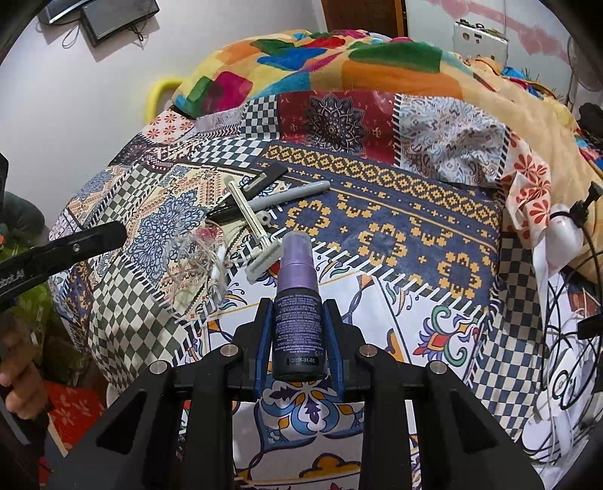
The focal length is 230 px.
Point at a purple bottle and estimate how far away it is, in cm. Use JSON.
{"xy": [298, 351], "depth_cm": 9.1}
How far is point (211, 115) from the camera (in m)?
0.493
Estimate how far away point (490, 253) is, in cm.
15.0
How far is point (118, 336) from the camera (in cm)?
19.1
